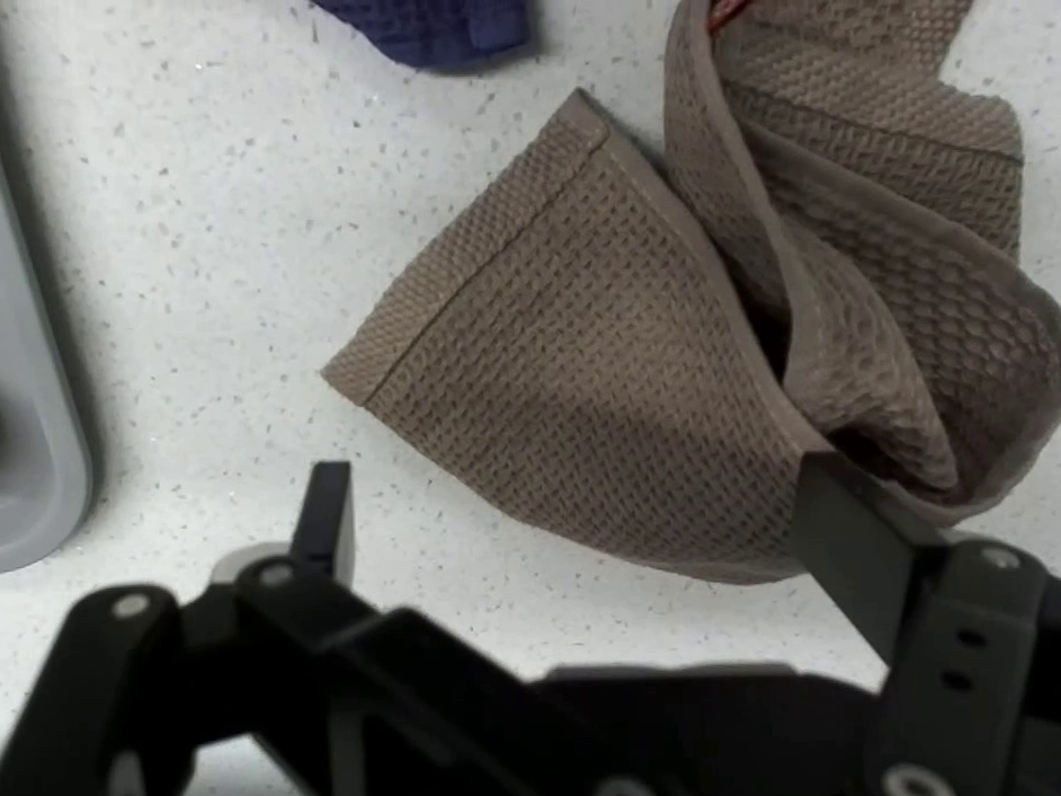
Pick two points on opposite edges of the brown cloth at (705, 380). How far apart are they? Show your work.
Actual size ~ 16.8 cm
Opposite edges: (558, 534), (979, 97)
Apparent size = sqrt((979 - 558)**2 + (534 - 97)**2) = 607 px
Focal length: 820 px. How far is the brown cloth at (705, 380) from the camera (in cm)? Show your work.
Depth = focal length * actual size / apparent size = 820 * 16.8 / 607 = 22.7 cm
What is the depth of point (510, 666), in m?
0.372
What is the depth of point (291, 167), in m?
0.246
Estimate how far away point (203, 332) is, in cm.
27.6
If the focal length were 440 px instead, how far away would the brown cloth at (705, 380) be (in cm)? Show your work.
Depth = focal length * actual size / apparent size = 440 * 16.8 / 607 = 12.2 cm
